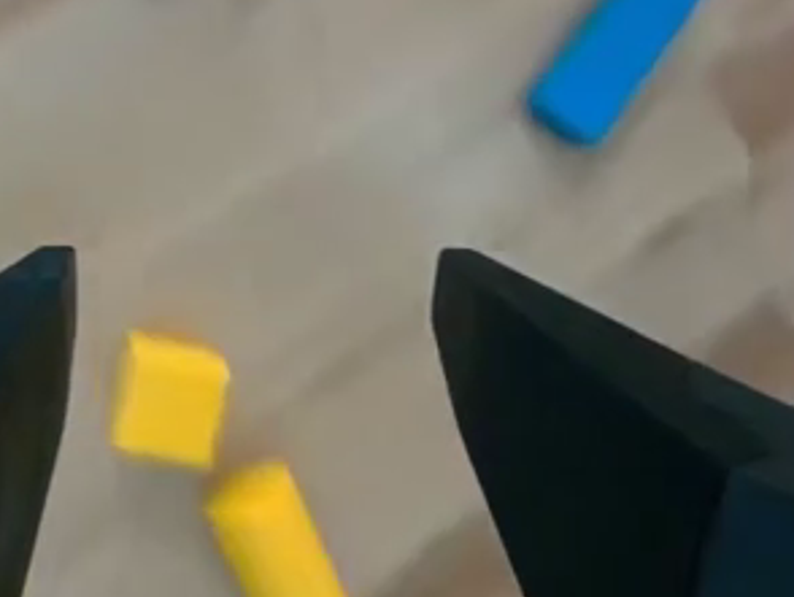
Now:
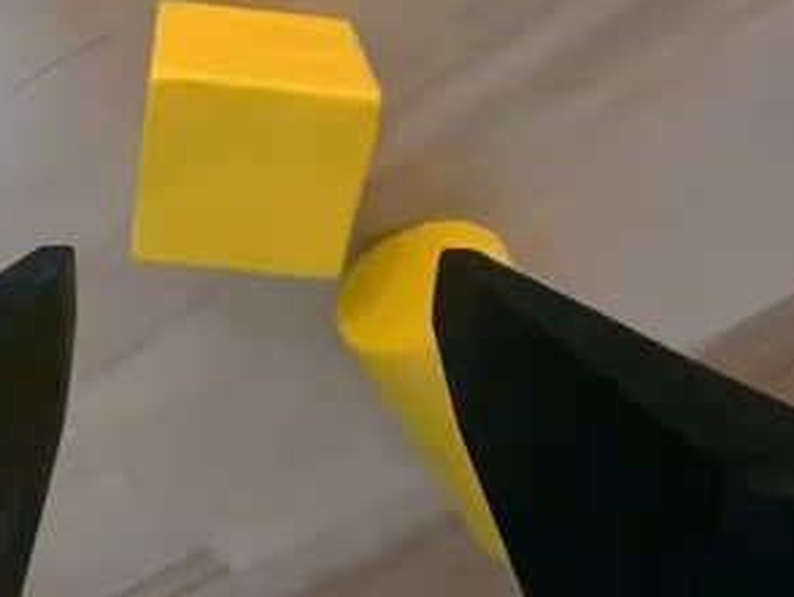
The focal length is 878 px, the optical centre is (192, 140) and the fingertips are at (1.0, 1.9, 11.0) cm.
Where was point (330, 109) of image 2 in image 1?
[206, 381]
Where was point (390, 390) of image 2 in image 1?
[230, 551]
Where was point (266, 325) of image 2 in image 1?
[159, 503]
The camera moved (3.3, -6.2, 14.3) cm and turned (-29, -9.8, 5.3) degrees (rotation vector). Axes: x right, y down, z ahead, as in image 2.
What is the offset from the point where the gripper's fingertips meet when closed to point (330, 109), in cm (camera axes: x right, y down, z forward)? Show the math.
Same point in image 1: (206, 381)
Lens distortion: small
Without the rotation = (206, 381) rotated by (29, 9.8, -5.3) degrees = (362, -83)
Parallax in y = -83 − 109 = -192 px
Pixels from centre = -83 − 140 = -223 px
Depth = (focal length × move down − pixels from centre × move ahead) / parallax = (878 × (-6.2) − (-223) × 14.3) / (-192) = (-5443.6 − (-3188.9)) / (-192) = -2254.7 / (-192) = 11.7 cm
Right of the camera = (x − centre x) × depth / focal length = (330 − 192) × 11.7 / 878 = 1.8 cm
Down from the camera = (y − centre y) × depth / focal length = (109 − 140) × 11.7 / 878 = -0.4 cm
From the fingertips = (right, down, depth) − fingertips = (1.8, -0.4, 11.7) − (1.0, 1.9, 11.0) = (0.8, -2.3, 0.7) cm
Between the fingers? no
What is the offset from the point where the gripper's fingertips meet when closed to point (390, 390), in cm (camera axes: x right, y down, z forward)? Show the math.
Same point in image 1: (230, 551)
Lens distortion: small
Without the rotation = (230, 551) rotated by (29, 9.8, -5.3) degrees = (391, 72)
Parallax in y = 72 − 390 = -318 px
Pixels from centre = 72 − 140 = -68 px
Depth = (focal length × move down − pixels from centre × move ahead) / parallax = (878 × (-6.2) − (-68) × 14.3) / (-318) = (-5443.6 − (-972.4)) / (-318) = -4471.2 / (-318) = 14.1 cm
Right of the camera = (x − centre x) × depth / focal length = (390 − 192) × 14.1 / 878 = 3.2 cm
Down from the camera = (y − centre y) × depth / focal length = (390 − 140) × 14.1 / 878 = 4.0 cm
From the fingertips = (right, down, depth) − fingertips = (3.2, 4.0, 14.1) − (1.0, 1.9, 11.0) = (2.2, 2.1, 3.1) cm
Between the fingers? no
